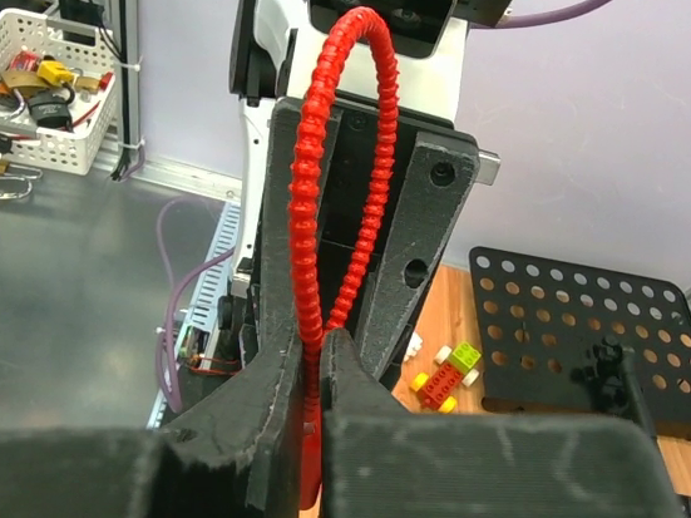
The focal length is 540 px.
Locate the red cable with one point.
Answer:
(309, 222)

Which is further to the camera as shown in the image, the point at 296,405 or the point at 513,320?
the point at 513,320

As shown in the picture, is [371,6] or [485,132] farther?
[485,132]

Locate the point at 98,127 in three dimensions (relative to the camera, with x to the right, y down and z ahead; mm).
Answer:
(-379, -202, 820)

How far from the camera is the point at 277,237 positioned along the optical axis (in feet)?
0.563

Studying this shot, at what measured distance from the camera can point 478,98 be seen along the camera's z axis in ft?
2.461

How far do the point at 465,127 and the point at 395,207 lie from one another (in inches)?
25.82

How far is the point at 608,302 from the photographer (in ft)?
2.859

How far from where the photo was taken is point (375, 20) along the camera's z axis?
12.8 centimetres

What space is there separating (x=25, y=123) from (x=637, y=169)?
892 mm

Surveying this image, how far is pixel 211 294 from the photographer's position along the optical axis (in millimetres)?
742

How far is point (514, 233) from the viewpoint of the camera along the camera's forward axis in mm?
921

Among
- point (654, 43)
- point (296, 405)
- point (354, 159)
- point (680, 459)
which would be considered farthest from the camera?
point (680, 459)

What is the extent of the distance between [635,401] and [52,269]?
0.793 metres

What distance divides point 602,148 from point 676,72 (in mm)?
132

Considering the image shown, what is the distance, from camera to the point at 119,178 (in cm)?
83.6

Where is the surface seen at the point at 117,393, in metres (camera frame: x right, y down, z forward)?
(-0.267, 0.157, 0.620)

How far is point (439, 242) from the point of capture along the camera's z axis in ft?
0.567
